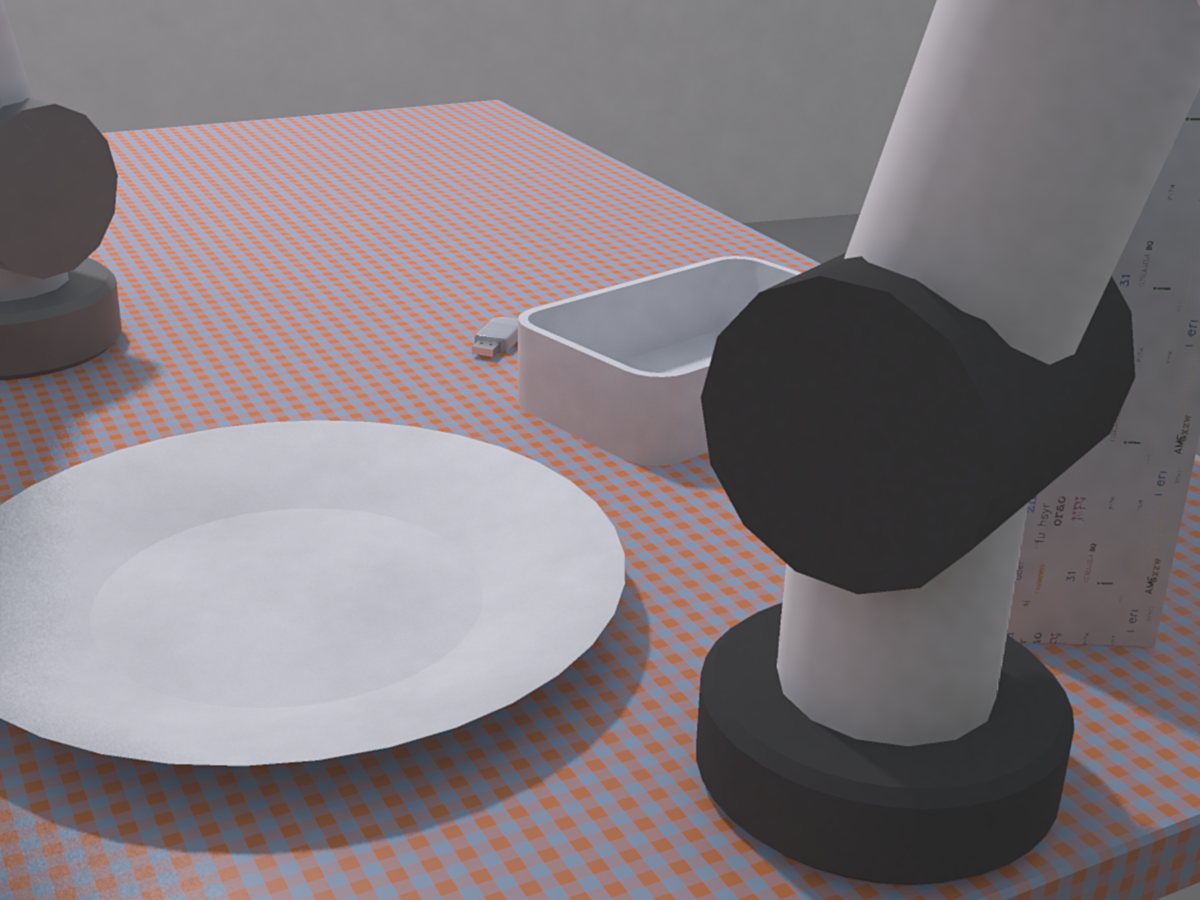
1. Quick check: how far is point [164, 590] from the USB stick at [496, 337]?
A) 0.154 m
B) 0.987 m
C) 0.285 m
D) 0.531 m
C
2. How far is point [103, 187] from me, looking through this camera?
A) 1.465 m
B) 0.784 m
B
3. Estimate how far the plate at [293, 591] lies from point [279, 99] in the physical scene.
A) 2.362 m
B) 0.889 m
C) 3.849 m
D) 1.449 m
A
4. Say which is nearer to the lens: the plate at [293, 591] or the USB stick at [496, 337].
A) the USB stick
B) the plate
B
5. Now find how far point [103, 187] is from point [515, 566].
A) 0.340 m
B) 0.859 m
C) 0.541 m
A
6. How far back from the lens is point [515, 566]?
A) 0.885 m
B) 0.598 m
B
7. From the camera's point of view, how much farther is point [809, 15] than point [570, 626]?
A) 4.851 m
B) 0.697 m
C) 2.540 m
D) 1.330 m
C
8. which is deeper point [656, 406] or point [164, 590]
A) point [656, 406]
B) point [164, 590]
A
